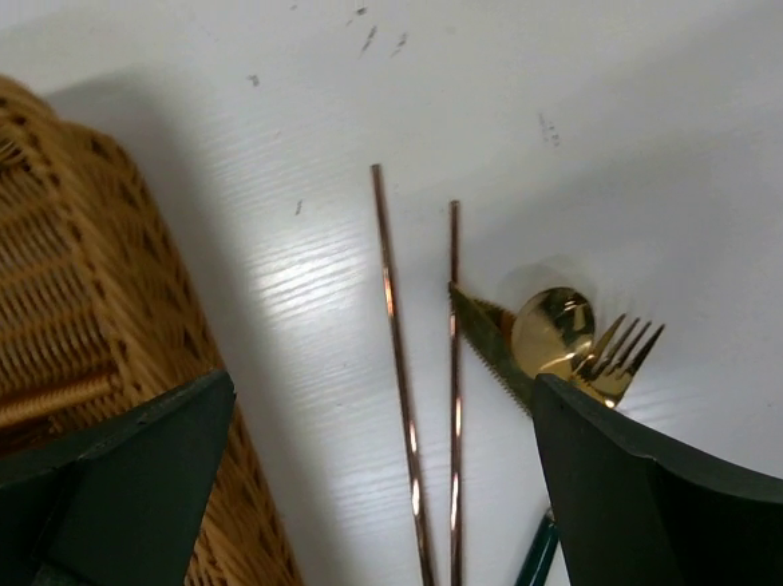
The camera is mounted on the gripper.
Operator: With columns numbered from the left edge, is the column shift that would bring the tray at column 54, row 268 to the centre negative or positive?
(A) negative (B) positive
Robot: (B)
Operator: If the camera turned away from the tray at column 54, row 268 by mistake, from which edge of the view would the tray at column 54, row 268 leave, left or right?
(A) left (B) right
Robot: (A)
